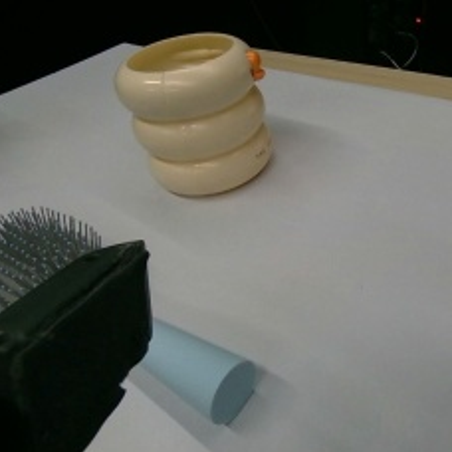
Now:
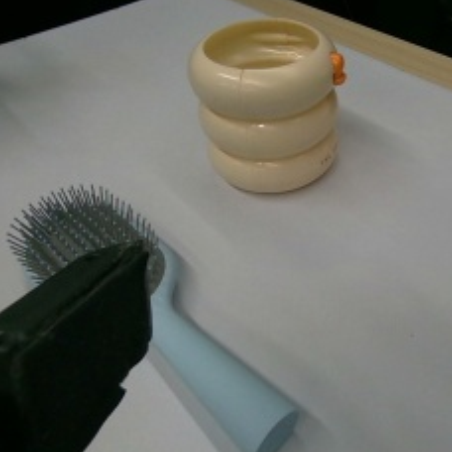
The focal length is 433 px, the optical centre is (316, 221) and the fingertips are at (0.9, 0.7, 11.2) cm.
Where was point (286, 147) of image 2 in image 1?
[219, 144]
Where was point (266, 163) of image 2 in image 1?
[203, 164]
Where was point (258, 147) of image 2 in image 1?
[192, 147]
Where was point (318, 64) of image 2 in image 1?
[235, 61]
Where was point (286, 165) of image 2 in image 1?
[223, 163]
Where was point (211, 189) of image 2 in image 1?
[154, 200]
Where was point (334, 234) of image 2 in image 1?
[278, 218]
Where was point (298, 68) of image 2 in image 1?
[216, 65]
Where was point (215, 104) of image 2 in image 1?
[143, 110]
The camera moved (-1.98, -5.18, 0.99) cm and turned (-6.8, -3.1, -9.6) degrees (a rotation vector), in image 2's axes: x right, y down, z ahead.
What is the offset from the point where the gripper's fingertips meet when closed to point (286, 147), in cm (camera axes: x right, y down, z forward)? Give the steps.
Same point in image 1: (219, 144)
Lens distortion: small
Without the rotation = (219, 144) rotated by (6.8, 3.1, 9.6) degrees = (259, 77)
Parallax in y = 77 - 147 = -70 px
Pixels from centre = 77 - 221 = -144 px
Depth = (focal length * move down - pixels from centre * move ahead) / parallax = (433 * (-5.18) - (-144) * 0.99) / (-70) = (-2242.94 - (-142.56)) / (-70) = -2100.38 / (-70) = 30.0 cm
Right of the camera = (x - centre x) * depth / focal length = (286 - 316) * 30.0 / 433 = -2.1 cm
Down from the camera = (y - centre y) * depth / focal length = (147 - 221) * 30.0 / 433 = -5.1 cm
Offset = (right, down, depth) - fingertips = (-2.1, -5.1, 30.0) - (0.9, 0.7, 11.2) = (-3.0, -5.8, 18.8) cm
Would closing now pinch that exact spot? no
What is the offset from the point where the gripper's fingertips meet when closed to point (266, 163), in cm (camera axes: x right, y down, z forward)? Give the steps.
Same point in image 1: (203, 164)
Lens distortion: small
Without the rotation = (203, 164) rotated by (6.8, 3.1, 9.6) degrees = (241, 95)
Parallax in y = 95 - 163 = -68 px
Pixels from centre = 95 - 221 = -126 px
Depth = (focal length * move down - pixels from centre * move ahead) / parallax = (433 * (-5.18) - (-126) * 0.99) / (-68) = (-2242.94 - (-124.74)) / (-68) = -2118.2 / (-68) = 31.1 cm
Right of the camera = (x - centre x) * depth / focal length = (266 - 316) * 31.1 / 433 = -3.6 cm
Down from the camera = (y - centre y) * depth / focal length = (163 - 221) * 31.1 / 433 = -4.2 cm
Offset = (right, down, depth) - fingertips = (-3.6, -4.2, 31.1) - (0.9, 0.7, 11.2) = (-4.5, -4.9, 19.9) cm
Would closing now pinch that exact spot? no
